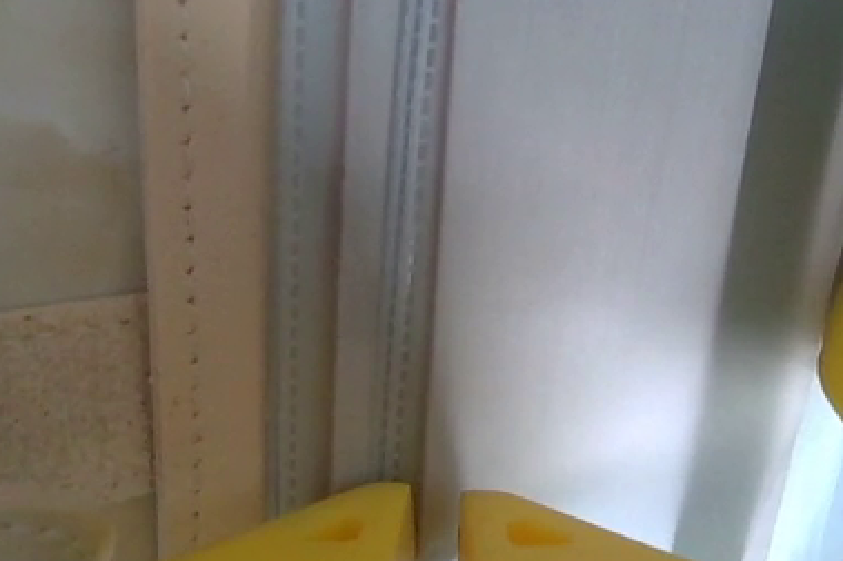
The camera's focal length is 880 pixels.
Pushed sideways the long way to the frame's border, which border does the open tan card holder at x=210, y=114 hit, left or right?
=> right
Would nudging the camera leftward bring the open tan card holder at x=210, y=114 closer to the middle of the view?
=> yes
